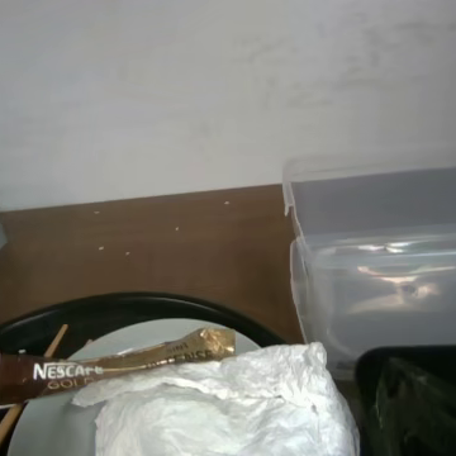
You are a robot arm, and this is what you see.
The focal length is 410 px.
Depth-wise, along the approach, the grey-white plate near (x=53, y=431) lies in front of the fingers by 13 cm.
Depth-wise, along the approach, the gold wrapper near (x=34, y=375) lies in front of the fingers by 15 cm.
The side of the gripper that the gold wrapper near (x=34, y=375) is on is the left.
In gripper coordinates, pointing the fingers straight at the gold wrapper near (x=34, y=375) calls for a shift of 10 cm to the left and 14 cm down.
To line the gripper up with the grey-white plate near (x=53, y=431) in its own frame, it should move 9 cm to the left and 18 cm down.
